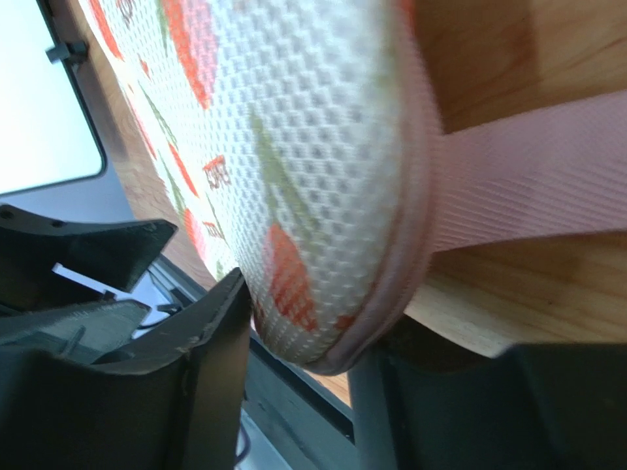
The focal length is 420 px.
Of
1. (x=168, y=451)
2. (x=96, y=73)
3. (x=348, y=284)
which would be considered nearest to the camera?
(x=168, y=451)

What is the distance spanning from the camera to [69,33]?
16.94 inches

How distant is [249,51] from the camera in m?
0.08

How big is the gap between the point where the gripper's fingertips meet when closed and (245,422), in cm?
39.0

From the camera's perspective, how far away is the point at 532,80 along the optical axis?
3.23 inches

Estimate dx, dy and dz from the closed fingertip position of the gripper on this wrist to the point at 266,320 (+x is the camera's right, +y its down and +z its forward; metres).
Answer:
(-0.007, 0.007, -0.032)

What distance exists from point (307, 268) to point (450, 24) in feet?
0.20

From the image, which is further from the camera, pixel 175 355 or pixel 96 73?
pixel 96 73

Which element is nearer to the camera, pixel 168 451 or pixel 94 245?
pixel 168 451

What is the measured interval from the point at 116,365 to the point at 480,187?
82 millimetres

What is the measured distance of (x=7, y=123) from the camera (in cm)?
48.2

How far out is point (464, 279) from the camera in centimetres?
11.8

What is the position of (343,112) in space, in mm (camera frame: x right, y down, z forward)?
(5, -20, 69)

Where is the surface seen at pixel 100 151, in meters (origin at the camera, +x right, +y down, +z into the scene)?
(-0.237, -0.093, 0.458)

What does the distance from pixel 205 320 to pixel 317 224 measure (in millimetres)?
36

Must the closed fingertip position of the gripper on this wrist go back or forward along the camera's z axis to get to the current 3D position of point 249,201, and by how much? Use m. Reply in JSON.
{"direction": "back", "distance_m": 0.051}

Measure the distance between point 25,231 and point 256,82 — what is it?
0.25 metres

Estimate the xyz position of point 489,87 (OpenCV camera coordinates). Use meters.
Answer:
(0.037, -0.031, 0.090)

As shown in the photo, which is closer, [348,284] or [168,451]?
[168,451]

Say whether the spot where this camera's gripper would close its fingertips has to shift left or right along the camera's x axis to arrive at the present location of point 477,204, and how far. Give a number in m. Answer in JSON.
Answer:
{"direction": "right", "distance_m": 0.044}

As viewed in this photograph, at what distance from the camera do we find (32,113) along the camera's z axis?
464mm

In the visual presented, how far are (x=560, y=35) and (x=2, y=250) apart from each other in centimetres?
31.0

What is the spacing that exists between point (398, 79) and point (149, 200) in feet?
1.49

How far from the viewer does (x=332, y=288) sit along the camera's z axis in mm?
88

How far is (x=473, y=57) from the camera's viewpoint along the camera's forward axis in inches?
3.55

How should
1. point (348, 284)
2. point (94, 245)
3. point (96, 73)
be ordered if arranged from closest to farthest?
point (348, 284), point (94, 245), point (96, 73)

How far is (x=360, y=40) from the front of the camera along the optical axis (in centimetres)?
6.4
